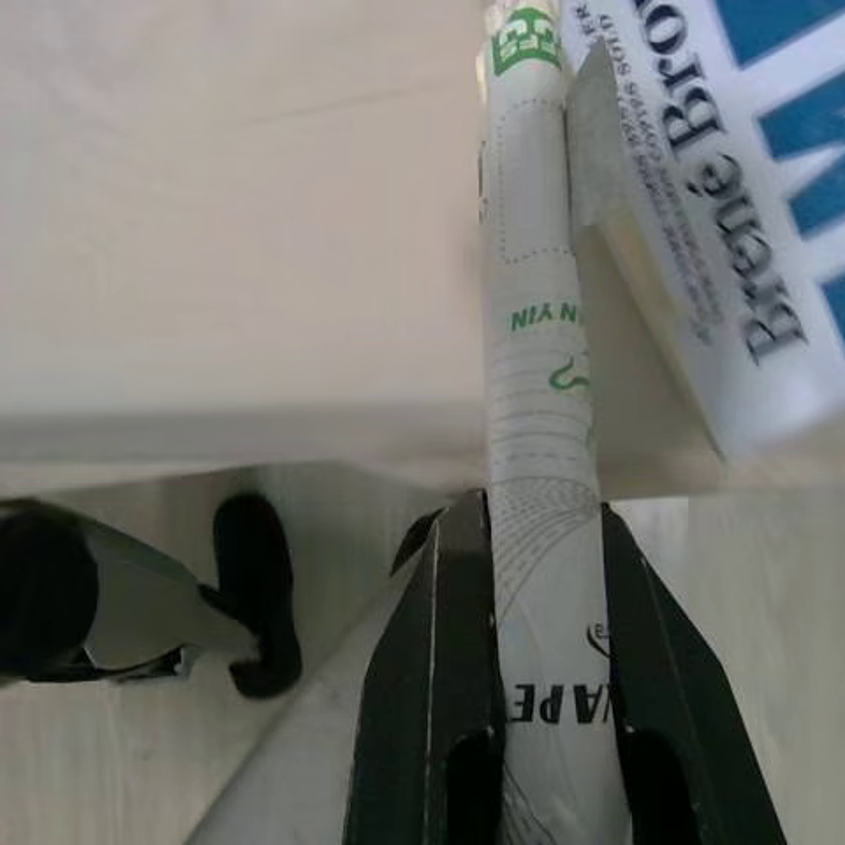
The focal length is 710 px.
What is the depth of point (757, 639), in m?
0.652
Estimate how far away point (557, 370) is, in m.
0.085
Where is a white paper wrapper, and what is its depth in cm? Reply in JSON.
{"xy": [562, 766], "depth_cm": 6.4}
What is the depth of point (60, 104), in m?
0.258
